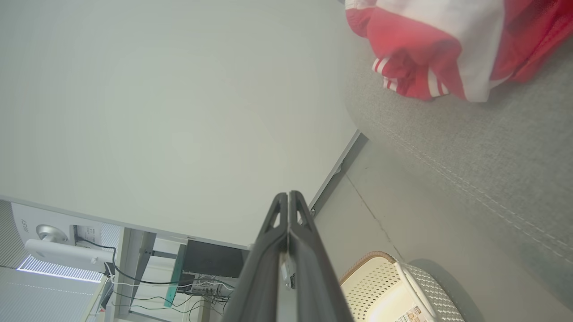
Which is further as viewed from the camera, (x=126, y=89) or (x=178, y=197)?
(x=178, y=197)

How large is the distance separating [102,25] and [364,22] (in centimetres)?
64.8

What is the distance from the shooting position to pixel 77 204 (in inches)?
29.46

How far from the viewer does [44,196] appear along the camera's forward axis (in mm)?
713

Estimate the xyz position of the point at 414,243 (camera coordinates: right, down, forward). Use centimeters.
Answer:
(31.7, 20.2, 53.6)

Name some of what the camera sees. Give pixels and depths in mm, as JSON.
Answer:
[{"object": "basket", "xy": [385, 282], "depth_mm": 498}, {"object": "seat", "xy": [492, 156], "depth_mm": 156}]

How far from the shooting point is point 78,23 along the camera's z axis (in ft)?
1.695

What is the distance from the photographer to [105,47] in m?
0.552

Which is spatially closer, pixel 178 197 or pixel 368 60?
pixel 368 60

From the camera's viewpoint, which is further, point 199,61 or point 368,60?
point 199,61

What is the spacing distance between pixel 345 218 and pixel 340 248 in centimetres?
10.4

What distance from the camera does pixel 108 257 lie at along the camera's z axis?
1016 mm

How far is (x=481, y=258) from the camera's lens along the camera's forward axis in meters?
0.405

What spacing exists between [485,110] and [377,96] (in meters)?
0.143

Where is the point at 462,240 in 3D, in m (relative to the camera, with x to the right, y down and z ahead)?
(0.365, 0.164, 0.443)

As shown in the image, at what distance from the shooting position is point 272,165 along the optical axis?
810mm

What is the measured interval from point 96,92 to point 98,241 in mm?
846

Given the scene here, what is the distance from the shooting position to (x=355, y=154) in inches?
34.34
